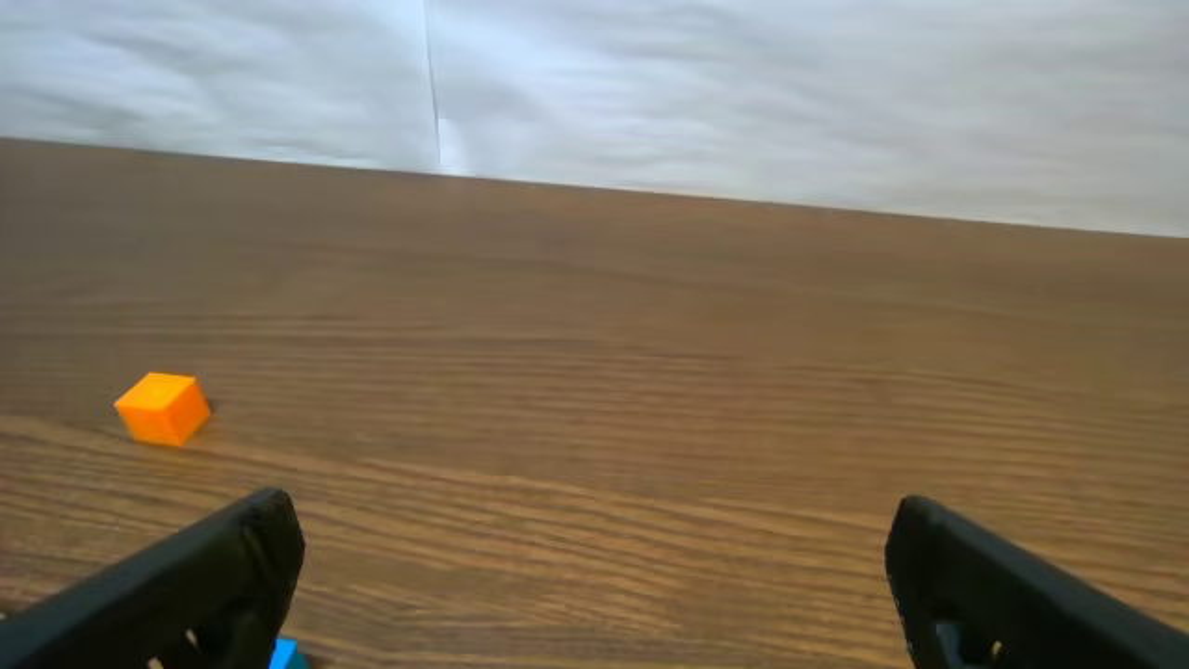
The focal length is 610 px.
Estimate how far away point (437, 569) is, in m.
0.262
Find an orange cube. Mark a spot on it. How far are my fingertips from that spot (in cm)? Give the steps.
Where the fingertips would meet: pixel (593, 527), depth: about 9.9 cm
Orange cube: pixel (162, 407), depth: about 30.6 cm
Ahead = object depth - fingertip depth = 30.6 - 9.9 = 20.7 cm
Right of the fingertips: about -21.8 cm
Down from the fingertips: about 0.3 cm
Distance = sqrt(ahead^2 + right^2 + down^2) = sqrt(20.7^2 + (-21.8)^2 + 0.3^2) = 30.1 cm
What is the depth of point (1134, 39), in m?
0.486
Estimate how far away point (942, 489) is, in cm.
31.0
